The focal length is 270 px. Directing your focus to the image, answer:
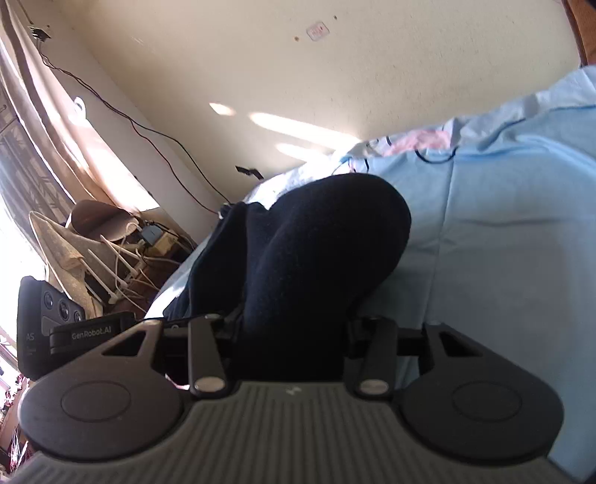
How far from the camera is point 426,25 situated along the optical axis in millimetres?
251

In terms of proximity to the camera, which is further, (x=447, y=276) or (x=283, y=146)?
(x=283, y=146)

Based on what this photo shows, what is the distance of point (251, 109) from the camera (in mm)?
515

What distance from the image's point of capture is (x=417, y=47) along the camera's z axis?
11.17 inches

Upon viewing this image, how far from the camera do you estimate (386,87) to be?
35.7cm

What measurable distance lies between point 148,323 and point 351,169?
0.37 meters

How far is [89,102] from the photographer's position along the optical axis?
0.57 m

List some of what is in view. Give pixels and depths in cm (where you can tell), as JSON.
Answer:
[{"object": "dark garment", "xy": [317, 242]}, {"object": "bedsheet", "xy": [514, 223], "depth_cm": 14.7}]

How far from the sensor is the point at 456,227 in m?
0.19

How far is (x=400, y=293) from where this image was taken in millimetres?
182

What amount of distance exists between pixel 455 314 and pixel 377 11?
37.8 centimetres

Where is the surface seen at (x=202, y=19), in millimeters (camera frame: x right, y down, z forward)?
(-167, -416, 382)

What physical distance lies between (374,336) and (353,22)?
1.338 feet

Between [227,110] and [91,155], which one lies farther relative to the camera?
[91,155]

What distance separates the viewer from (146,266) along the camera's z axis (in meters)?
0.71

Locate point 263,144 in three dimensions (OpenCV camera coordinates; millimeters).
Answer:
(-57, -205, 574)

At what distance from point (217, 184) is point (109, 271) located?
0.41 metres

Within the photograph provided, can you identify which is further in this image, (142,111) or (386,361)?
(142,111)
